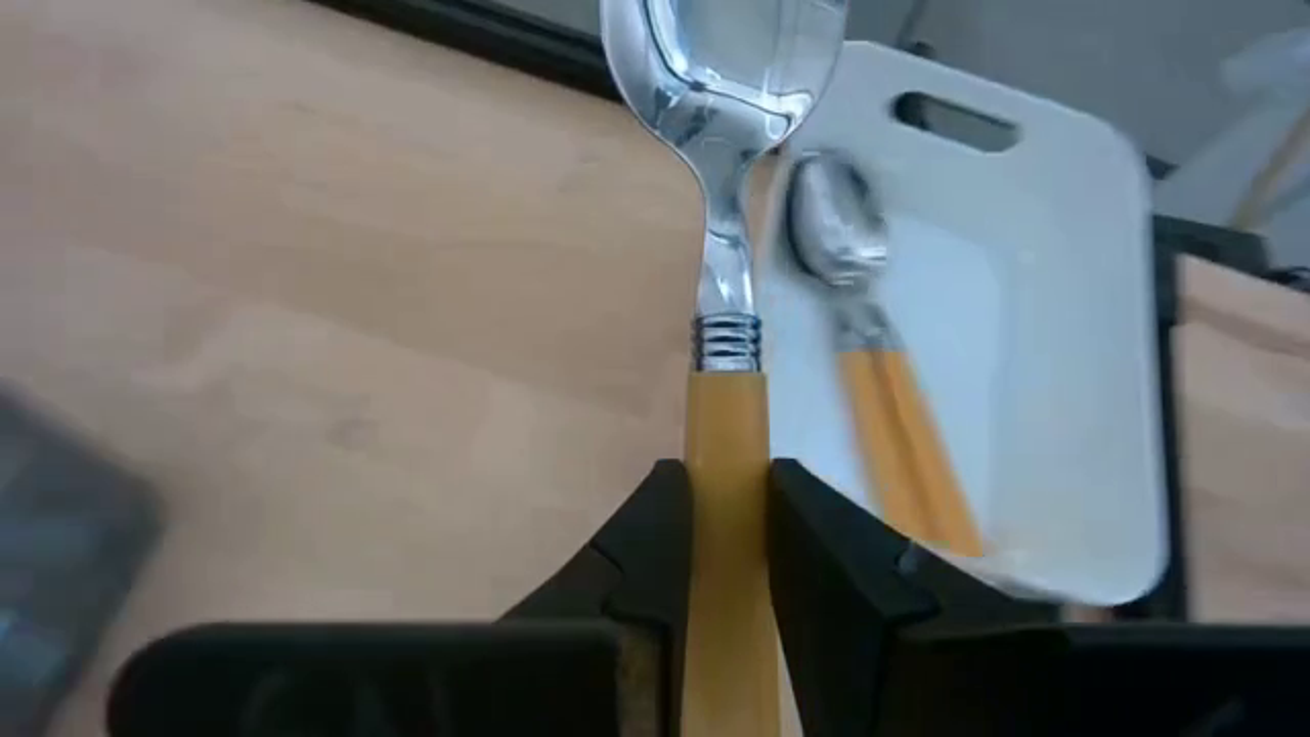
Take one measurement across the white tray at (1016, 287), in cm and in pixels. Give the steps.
Physical size ≈ 21.7 cm
Edges: (926, 62), (1143, 591)
Size in the image = √((1143 − 926)² + (591 − 62)²) = 572 px
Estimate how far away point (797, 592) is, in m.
0.083
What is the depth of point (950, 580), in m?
0.066
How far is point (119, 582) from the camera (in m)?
0.220
